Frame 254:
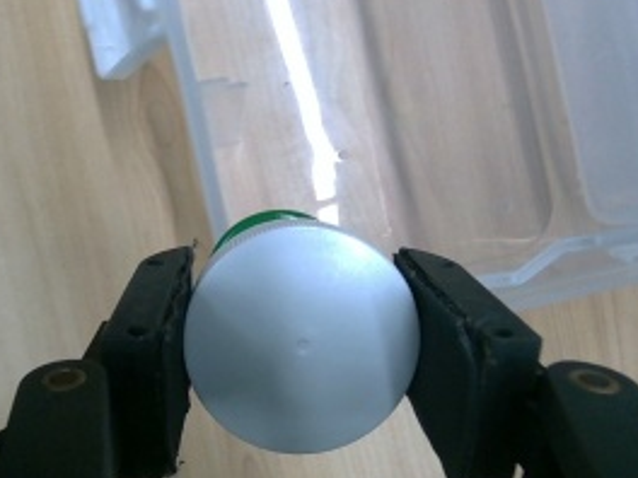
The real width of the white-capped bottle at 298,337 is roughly 0.039 m.
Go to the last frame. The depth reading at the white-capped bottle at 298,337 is 0.086 m.
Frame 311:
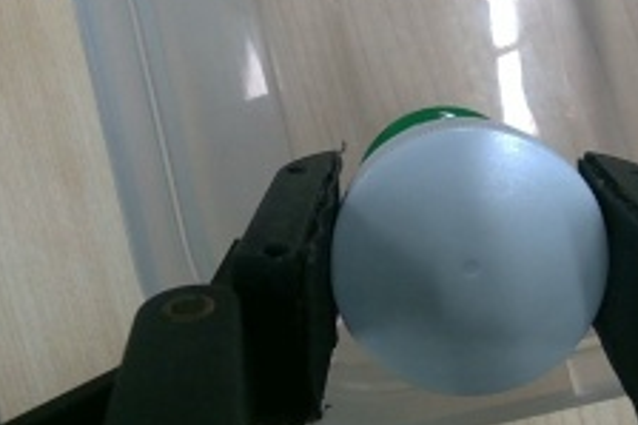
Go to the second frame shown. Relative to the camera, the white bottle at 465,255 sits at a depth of 0.086 m.
